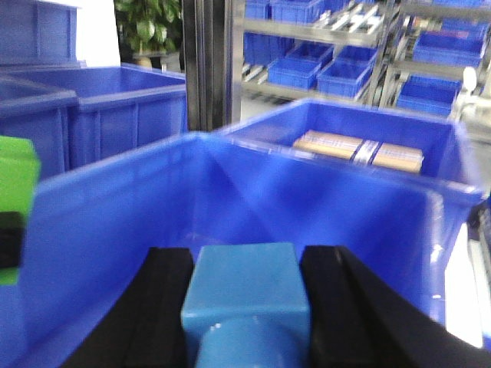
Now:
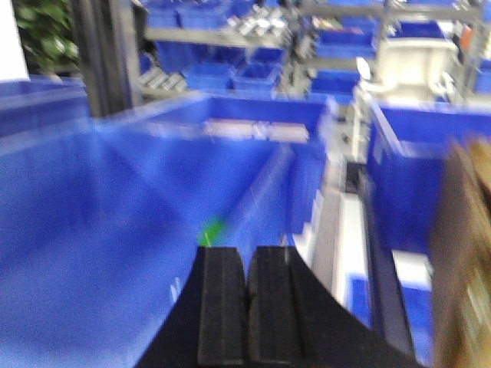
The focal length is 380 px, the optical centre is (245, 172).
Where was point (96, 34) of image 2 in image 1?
[205, 29]
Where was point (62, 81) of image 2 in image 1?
[160, 73]
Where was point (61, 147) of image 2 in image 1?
[168, 158]
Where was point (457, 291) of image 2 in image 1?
out of view
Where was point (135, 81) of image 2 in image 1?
[236, 81]
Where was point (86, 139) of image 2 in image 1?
[192, 149]
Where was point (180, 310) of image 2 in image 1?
on the gripper
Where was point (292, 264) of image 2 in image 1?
on the gripper
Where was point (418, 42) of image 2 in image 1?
out of view
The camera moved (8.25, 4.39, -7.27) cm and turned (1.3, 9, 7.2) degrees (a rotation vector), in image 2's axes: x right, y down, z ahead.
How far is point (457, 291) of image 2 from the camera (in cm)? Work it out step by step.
Same point in image 1: out of view, so can't triangulate
Depth by eye: about 24.0 cm
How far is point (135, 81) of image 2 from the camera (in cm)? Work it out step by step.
Same point in image 1: (236, 81)
Lens distortion: small
Corrected for the turn = (236, 81) rotated by (-1.3, -9, -7.2) degrees = (165, 94)
Disparity in x = 165 - 135 = 30 px
Pixels from centre = 165 - 245 = -80 px
Depth = (focal length * move right - pixels from centre * move ahead) / disparity = (380 * 8.25 - (-80) * (-7.27)) / 30 = (3135 - 581.6) / 30 = 2553.4 / 30 = 85.1 cm
